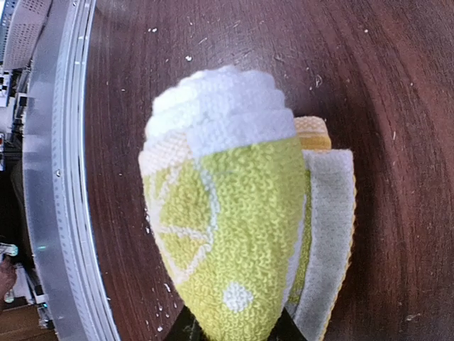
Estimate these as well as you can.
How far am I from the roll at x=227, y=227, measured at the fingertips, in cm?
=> Roughly 5.6 centimetres.
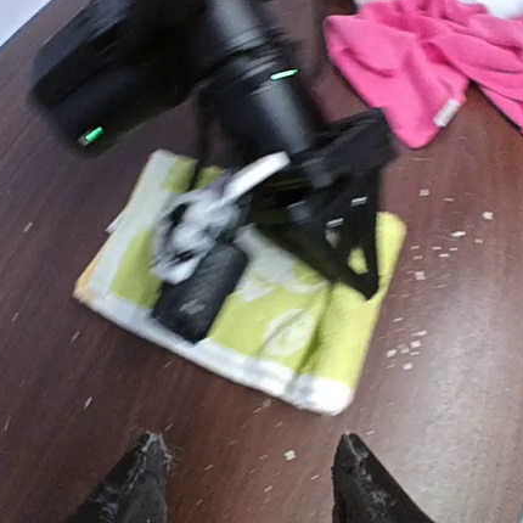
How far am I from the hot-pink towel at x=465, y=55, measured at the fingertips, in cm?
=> Roughly 38.5 centimetres.
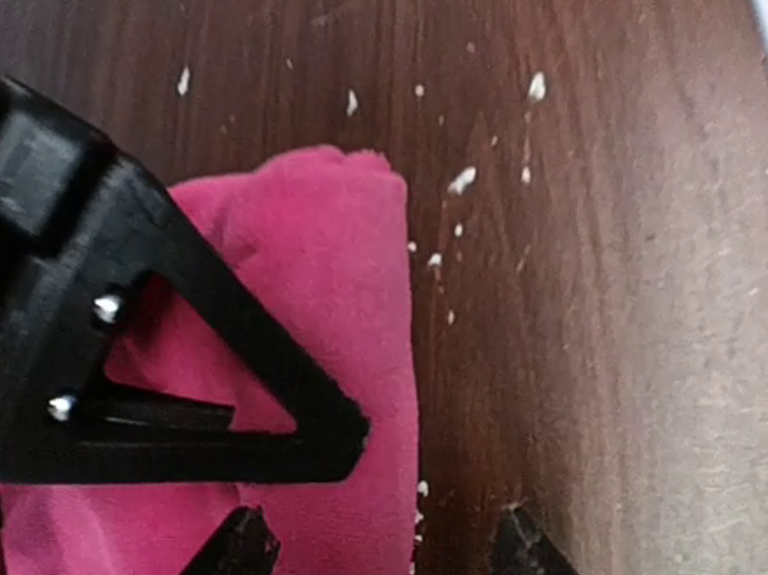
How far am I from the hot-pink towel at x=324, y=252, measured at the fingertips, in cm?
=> Roughly 6.3 centimetres.
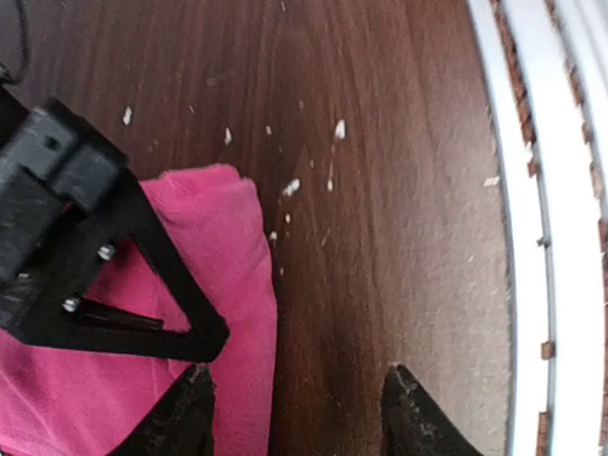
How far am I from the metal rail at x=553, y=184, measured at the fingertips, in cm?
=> Roughly 13.2 centimetres.
